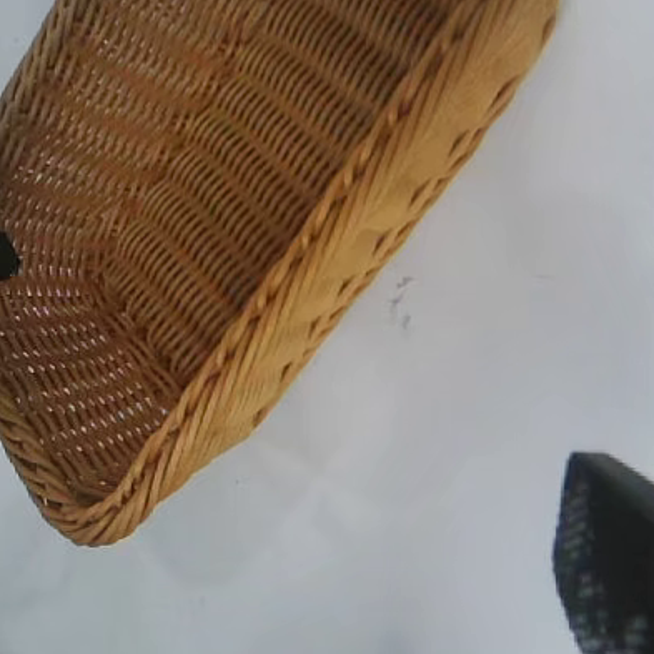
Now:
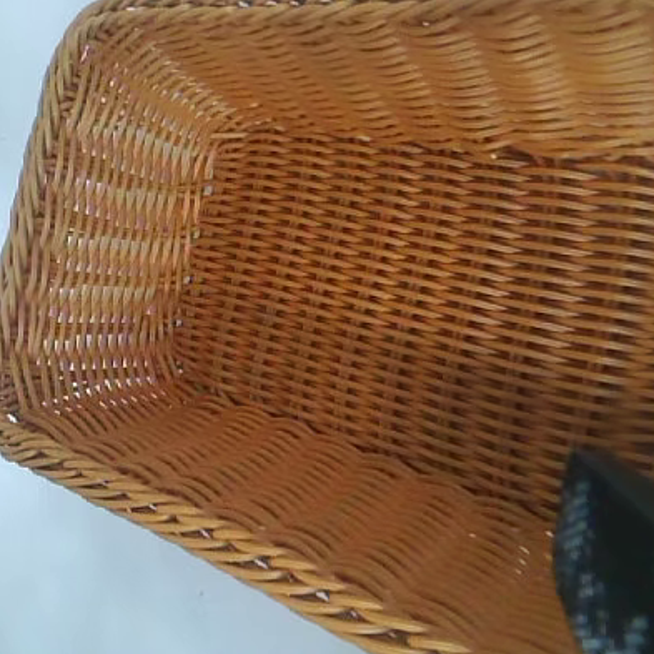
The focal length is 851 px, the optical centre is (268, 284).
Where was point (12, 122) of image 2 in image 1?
hidden
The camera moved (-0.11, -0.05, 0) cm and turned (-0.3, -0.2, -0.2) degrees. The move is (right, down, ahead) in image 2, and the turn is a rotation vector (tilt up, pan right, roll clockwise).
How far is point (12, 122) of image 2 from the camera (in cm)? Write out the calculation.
Match in image 1: hidden, so can't triangulate
Depth ~ 49.5 cm
